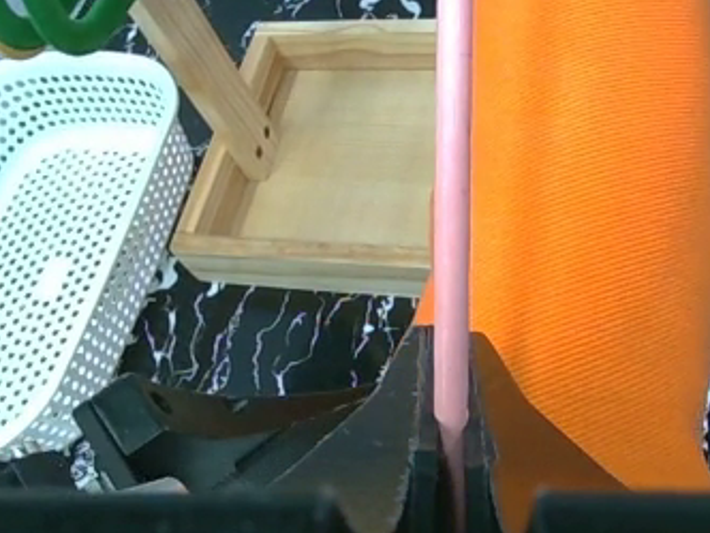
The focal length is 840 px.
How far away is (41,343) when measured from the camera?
719mm

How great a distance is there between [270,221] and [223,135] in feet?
0.260

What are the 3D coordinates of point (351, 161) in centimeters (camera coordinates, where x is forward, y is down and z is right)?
(71.5, -8.9, -0.1)

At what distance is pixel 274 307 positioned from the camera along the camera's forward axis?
0.673 metres

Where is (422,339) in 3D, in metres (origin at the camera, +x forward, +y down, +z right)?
(0.137, 0.012, 0.011)

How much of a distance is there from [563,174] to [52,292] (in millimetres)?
642

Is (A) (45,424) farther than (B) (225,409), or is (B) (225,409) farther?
(A) (45,424)

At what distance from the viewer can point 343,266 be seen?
62.2 centimetres

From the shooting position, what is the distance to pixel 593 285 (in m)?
0.168

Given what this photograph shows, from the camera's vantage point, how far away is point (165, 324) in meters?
0.697

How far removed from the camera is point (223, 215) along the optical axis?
27.58 inches

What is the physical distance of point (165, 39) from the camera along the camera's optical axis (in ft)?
1.955

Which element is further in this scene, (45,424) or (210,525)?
(45,424)

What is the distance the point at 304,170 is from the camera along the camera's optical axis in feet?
2.376

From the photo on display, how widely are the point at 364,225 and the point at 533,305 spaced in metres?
0.513

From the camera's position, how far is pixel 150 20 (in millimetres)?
580

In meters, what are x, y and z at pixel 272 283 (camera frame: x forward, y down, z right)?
(0.679, 0.013, -0.063)

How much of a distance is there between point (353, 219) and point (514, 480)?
23.94 inches

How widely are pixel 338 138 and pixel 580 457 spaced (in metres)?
0.658

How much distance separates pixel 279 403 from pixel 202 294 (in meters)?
0.437

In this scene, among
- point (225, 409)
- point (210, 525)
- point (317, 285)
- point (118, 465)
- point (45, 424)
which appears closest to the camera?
point (210, 525)

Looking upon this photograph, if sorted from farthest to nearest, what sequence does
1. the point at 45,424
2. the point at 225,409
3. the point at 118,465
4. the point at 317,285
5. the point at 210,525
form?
the point at 317,285
the point at 45,424
the point at 225,409
the point at 118,465
the point at 210,525
